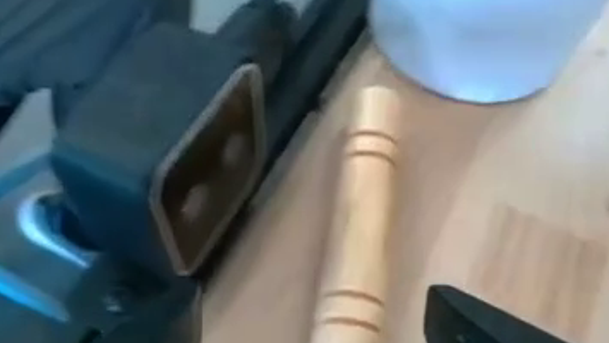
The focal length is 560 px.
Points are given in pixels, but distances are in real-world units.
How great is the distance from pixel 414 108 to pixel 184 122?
0.339ft

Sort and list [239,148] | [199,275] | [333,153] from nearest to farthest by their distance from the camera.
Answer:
[239,148] → [199,275] → [333,153]

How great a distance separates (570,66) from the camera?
211 millimetres

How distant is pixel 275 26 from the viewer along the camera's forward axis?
0.528ft

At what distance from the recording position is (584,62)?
21.2 cm

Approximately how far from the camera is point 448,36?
0.580 feet

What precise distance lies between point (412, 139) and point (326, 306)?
7.2cm

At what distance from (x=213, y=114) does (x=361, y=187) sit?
0.054 metres

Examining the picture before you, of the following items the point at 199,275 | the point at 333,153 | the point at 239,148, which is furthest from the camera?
the point at 333,153

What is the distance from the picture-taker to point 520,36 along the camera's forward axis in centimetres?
17.1

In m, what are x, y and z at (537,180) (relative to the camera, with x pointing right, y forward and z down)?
(0.074, 0.181, 0.003)

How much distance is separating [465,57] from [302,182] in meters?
0.065

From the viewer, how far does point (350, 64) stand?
204 millimetres

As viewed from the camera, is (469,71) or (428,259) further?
(469,71)

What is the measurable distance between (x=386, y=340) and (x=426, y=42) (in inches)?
3.71

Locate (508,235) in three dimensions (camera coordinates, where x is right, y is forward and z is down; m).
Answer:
(0.061, 0.169, 0.019)

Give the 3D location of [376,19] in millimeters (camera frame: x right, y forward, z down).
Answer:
(25, 200, -52)

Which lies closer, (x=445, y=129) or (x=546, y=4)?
(x=546, y=4)

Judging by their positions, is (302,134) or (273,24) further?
(302,134)

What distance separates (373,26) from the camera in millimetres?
205

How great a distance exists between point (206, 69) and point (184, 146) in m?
0.019

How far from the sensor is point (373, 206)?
0.496ft

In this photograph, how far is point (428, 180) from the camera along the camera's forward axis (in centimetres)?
17.8
